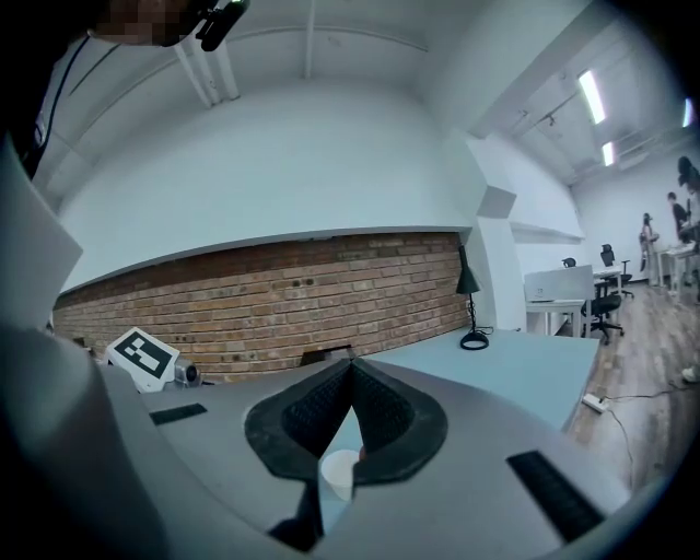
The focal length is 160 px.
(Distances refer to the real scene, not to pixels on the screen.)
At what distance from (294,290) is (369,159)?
2.856 feet

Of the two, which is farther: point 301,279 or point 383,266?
point 383,266

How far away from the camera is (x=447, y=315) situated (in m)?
0.984

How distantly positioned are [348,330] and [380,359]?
0.221 meters

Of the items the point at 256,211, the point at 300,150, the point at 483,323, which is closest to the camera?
the point at 256,211

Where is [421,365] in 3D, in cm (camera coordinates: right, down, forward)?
(30.6, 38.1, 63.9)

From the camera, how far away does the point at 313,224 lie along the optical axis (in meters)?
0.753

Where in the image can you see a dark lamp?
[469, 302]

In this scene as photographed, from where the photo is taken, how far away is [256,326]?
77.7 cm

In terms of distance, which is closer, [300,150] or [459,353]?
[459,353]

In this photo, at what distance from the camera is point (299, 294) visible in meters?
0.839

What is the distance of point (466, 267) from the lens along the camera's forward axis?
74.7cm

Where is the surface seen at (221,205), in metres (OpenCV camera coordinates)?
(-0.670, -0.379, 0.683)

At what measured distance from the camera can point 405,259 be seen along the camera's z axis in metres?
0.971

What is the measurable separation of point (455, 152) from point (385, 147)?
51.9 centimetres

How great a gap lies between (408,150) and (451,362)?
4.166 ft

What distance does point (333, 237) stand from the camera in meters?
0.906

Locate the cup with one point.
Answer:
(339, 473)

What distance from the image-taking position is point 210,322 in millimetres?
728
